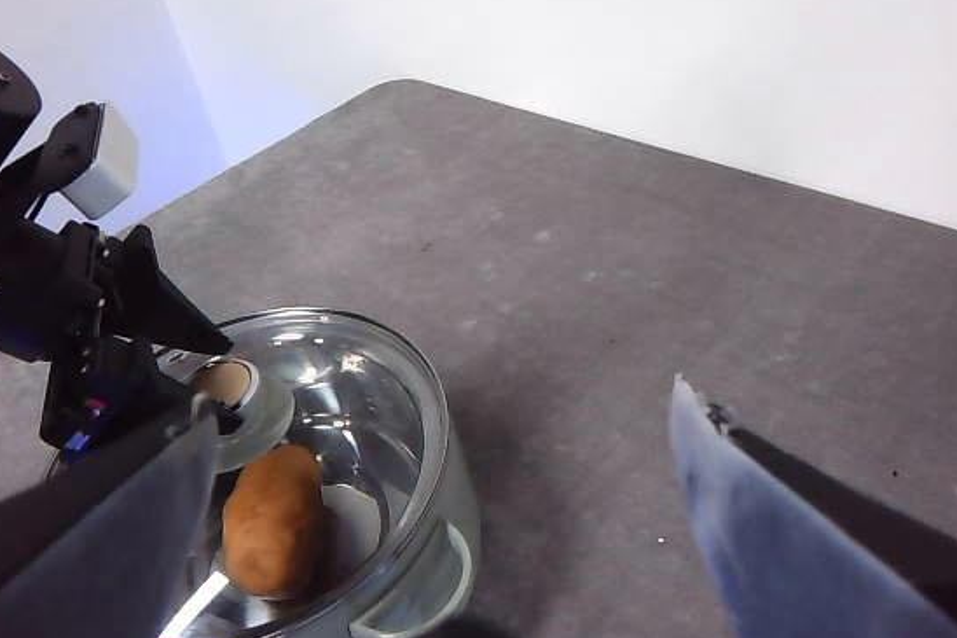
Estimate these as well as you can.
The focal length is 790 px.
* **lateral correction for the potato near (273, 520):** Left.
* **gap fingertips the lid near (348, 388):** 0.422 meters.
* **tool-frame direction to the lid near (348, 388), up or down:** Down.
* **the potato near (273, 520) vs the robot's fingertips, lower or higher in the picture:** Lower.
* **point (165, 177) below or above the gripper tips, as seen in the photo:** Above.
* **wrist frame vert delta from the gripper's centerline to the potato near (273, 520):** 0.230 meters down.
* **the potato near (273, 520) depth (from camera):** 0.456 meters.
